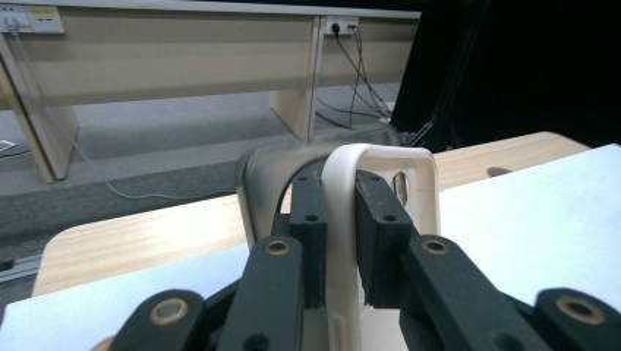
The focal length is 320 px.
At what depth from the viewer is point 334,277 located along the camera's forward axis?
98mm

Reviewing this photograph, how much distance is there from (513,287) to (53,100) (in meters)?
1.571

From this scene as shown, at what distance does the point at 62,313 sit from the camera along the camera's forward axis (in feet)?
0.707

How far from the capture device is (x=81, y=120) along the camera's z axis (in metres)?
1.862

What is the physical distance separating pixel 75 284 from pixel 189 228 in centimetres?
10.1

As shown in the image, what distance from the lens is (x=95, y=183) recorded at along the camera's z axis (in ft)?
4.606

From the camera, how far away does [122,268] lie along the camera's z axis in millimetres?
275

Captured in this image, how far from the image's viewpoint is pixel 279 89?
1.604m

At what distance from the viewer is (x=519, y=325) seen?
0.048 metres

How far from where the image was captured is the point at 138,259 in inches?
11.19

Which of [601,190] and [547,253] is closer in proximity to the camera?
[547,253]

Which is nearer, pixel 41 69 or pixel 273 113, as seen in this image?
pixel 41 69

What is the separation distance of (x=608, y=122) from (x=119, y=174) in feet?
6.111

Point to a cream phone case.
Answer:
(421, 196)

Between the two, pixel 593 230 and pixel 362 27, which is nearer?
pixel 593 230

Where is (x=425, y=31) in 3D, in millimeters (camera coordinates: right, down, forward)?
(471, -590, 1292)

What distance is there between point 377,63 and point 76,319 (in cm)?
173.7

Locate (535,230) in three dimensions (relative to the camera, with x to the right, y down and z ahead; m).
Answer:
(0.237, 0.058, 0.331)
